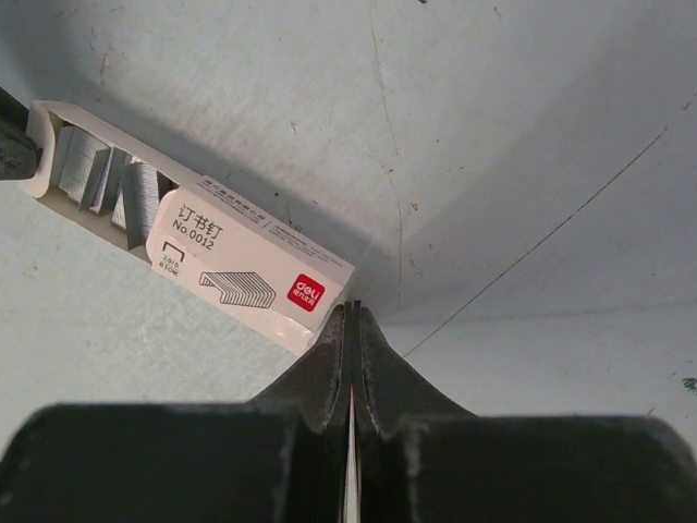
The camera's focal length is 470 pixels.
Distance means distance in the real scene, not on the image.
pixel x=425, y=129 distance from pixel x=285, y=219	5.0 cm
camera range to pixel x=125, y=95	14.2 cm
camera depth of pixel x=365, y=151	13.4 cm
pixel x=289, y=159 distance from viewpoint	13.9 cm
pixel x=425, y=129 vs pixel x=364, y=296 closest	pixel x=425, y=129
